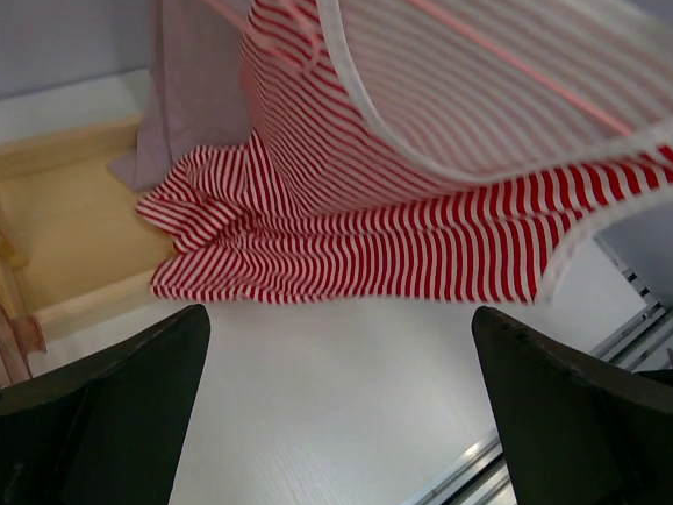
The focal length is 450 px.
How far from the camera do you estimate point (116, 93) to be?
673mm

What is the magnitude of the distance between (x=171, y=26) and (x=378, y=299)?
401mm

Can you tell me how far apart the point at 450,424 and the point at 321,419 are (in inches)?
6.32

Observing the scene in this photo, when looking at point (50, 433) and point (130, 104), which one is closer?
point (50, 433)

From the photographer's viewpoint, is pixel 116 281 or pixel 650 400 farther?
pixel 116 281

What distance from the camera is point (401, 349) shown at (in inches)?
22.71

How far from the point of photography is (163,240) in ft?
1.887

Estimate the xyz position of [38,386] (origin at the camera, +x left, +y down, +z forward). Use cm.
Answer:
(5.5, 2.5, 8.4)

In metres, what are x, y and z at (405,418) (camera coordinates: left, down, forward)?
(-0.083, 0.199, 0.537)

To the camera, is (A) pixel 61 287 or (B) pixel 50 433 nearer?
(B) pixel 50 433

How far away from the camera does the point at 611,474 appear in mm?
73

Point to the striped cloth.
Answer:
(442, 211)

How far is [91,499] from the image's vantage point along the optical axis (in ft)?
0.268

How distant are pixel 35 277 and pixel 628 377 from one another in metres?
0.590

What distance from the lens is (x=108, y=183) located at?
1.956ft

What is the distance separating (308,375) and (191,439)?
0.144m

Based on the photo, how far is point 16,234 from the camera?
0.534m

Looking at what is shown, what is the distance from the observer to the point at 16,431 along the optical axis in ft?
0.209
